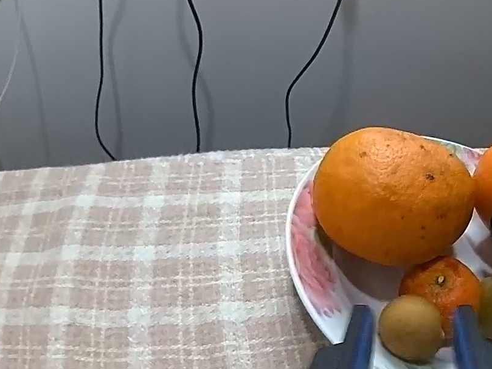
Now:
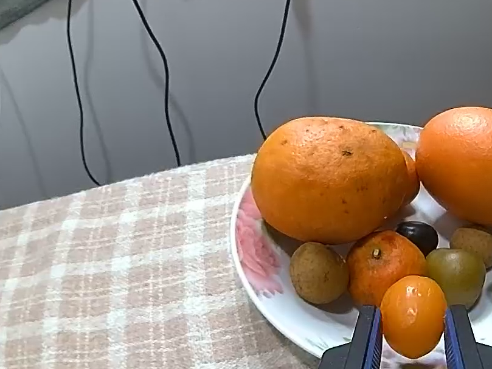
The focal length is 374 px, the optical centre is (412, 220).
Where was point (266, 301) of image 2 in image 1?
[328, 321]
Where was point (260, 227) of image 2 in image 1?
[313, 236]
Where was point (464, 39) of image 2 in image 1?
out of view
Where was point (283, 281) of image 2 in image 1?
[340, 299]
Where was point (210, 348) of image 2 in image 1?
[249, 360]
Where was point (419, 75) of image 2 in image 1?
[452, 86]
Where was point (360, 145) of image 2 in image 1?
[442, 170]
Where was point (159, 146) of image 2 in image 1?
[181, 125]
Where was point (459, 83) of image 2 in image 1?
[488, 100]
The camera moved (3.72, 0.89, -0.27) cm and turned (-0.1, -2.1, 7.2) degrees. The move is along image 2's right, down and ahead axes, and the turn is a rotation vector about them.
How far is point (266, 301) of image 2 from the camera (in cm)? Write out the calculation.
In image 1: (328, 321)
Lens distortion: too large to triangulate
Depth by eye ~ 14.1 cm
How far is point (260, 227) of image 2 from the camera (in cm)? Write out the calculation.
In image 1: (313, 236)
Lens distortion: too large to triangulate
Depth by eye ~ 17.5 cm
